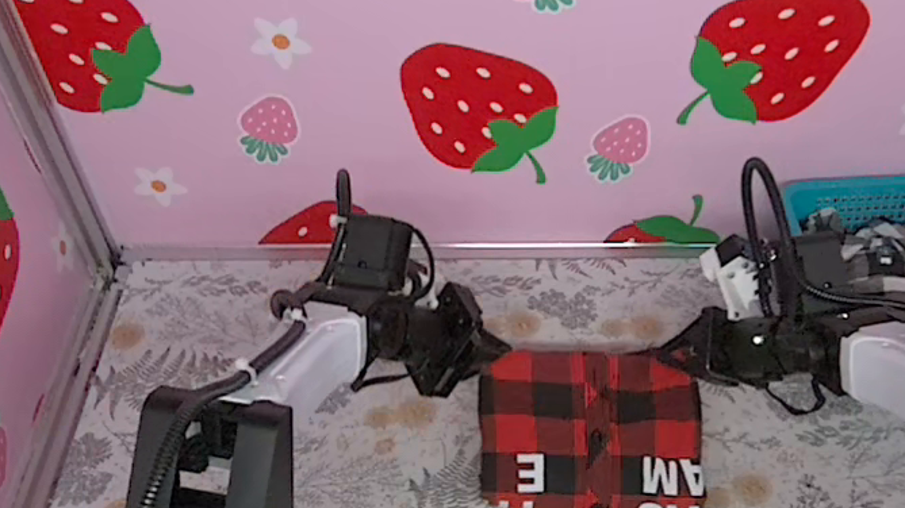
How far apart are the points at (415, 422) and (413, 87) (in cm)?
37.3
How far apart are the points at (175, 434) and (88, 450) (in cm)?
59.2
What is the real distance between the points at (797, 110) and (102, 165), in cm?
81.2
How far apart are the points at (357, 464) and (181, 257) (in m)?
0.404
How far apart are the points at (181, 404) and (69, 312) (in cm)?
70.0
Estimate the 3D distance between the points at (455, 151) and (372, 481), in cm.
40.0
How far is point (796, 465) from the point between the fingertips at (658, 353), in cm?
18.8
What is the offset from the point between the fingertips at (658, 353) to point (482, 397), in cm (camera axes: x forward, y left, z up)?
-6.0, 18.2, -4.4
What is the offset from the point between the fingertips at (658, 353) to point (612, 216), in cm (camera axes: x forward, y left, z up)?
19.6, 3.1, 16.9
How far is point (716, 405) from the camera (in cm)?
108.7
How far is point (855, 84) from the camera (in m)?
1.092
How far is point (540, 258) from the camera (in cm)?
122.2
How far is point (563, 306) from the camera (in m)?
1.180
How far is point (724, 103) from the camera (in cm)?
111.2
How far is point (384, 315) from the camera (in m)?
0.832
